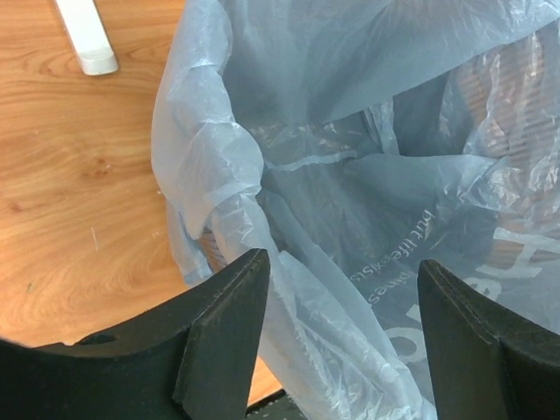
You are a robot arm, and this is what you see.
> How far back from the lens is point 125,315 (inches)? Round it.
Roughly 17 inches
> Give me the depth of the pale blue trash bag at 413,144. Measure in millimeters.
Roughly 398 millimeters
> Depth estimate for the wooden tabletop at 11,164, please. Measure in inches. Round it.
Roughly 16 inches
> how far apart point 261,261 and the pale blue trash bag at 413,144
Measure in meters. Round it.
Roughly 0.30 meters
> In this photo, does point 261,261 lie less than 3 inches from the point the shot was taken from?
No
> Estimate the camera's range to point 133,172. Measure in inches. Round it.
Roughly 17 inches
